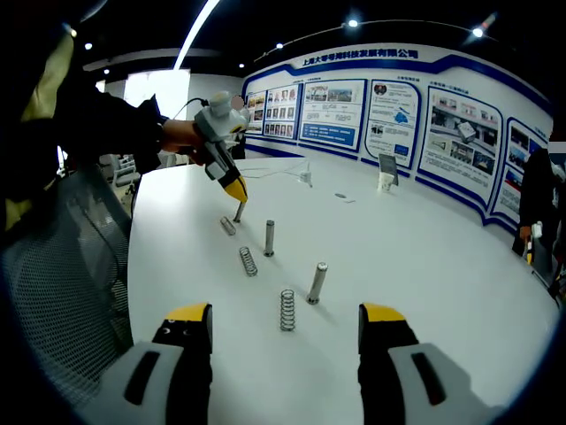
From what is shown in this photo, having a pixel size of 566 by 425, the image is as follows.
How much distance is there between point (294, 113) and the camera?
287.2 cm

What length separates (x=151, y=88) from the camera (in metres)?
2.52

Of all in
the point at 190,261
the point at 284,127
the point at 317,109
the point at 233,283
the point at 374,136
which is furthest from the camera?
the point at 284,127

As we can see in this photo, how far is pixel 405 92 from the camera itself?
4.697ft

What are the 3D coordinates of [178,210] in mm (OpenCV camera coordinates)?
(-260, -20, 395)

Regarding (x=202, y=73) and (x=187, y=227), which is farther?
(x=202, y=73)

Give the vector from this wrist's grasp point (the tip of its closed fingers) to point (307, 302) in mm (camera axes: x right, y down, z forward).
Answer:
(22, 41, 87)

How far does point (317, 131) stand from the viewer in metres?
2.62

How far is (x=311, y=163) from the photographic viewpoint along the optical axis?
1149 millimetres

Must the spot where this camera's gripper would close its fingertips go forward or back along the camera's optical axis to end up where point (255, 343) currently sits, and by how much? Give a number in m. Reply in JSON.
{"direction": "forward", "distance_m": 0.029}

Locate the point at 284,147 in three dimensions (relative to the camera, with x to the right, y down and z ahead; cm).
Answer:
(-3.5, -132.0, 327.9)

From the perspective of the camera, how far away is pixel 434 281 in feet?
0.81

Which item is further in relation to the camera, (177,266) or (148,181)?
(148,181)

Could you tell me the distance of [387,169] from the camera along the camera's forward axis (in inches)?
47.67

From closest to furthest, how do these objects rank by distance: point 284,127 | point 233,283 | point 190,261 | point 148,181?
point 233,283 → point 190,261 → point 148,181 → point 284,127

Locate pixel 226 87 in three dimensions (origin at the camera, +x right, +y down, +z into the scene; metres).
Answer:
(-1.518, -3.365, 3.728)

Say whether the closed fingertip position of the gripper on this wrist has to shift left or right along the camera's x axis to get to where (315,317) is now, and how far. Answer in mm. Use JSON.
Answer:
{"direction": "right", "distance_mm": 29}

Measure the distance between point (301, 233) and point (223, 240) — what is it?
0.15 meters

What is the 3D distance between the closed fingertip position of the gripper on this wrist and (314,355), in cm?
8.0

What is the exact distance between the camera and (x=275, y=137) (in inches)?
133.85

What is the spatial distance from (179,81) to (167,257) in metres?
4.75

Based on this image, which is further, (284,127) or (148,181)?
(284,127)

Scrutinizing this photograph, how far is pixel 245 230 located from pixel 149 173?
0.69 m

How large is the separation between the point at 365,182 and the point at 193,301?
2.873 feet

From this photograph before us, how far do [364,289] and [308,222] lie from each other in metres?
0.20

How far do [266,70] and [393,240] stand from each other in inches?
170.86

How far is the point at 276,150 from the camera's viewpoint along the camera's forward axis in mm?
3465
